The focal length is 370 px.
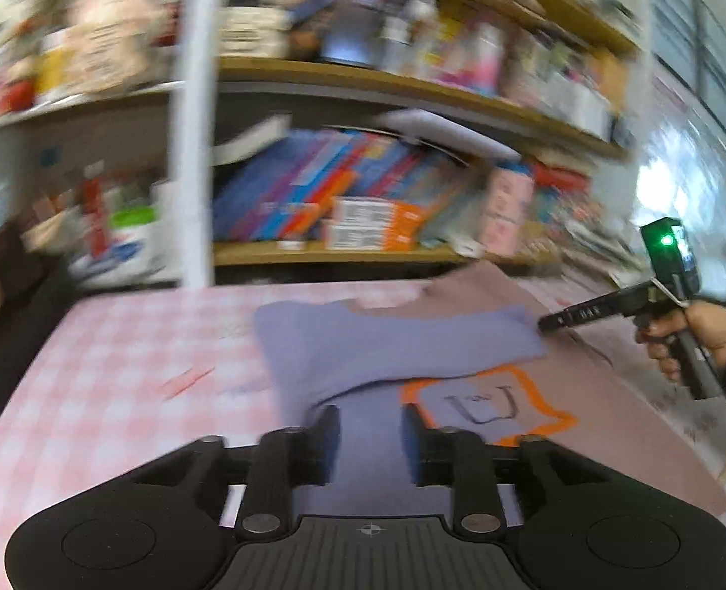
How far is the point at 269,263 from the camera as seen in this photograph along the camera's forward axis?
0.594 meters

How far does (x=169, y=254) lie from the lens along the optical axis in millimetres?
550

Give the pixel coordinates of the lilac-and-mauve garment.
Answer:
(372, 348)

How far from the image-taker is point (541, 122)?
0.609m

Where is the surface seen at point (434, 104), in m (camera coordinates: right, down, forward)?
(0.131, -0.362, 0.634)

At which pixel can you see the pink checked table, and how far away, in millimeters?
(121, 358), 335 millimeters

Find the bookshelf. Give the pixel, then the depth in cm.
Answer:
(372,252), 61.3 cm

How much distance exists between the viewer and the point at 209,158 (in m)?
0.465

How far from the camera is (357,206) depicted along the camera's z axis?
584 mm

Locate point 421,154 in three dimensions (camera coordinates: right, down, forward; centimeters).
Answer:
(10.4, -25.5, 64.1)

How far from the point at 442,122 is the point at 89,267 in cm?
62.0

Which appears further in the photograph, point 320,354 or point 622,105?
point 622,105

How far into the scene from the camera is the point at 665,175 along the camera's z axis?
1248mm

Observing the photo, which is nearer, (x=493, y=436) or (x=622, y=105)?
(x=493, y=436)

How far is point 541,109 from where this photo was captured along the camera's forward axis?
1.909 ft

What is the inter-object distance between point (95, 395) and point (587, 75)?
3.285ft

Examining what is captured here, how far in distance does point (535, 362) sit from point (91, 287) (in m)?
0.662

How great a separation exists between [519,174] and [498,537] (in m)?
0.692

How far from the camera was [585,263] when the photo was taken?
26.31 inches

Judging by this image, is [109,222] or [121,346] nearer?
[121,346]
